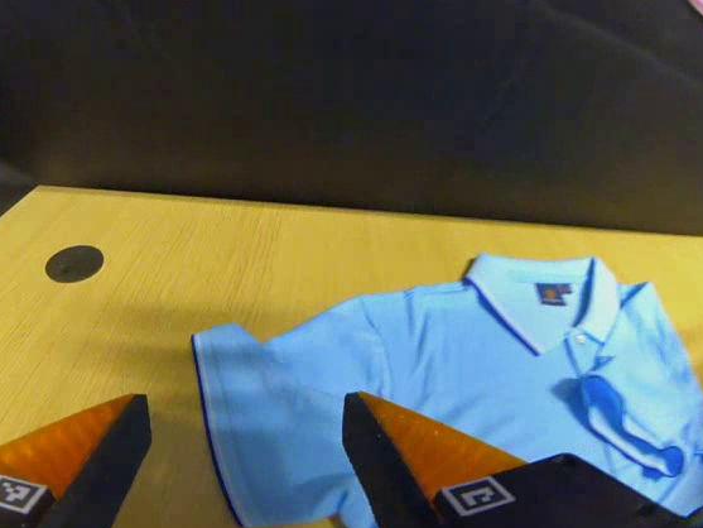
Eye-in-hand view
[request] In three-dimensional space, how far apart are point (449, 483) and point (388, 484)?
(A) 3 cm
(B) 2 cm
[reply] (B) 2 cm
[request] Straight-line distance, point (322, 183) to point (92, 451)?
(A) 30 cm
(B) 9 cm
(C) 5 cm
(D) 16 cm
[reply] (A) 30 cm
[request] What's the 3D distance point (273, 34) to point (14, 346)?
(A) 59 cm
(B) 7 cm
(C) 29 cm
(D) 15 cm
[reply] (C) 29 cm
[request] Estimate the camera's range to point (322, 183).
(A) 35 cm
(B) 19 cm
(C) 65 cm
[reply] (A) 35 cm
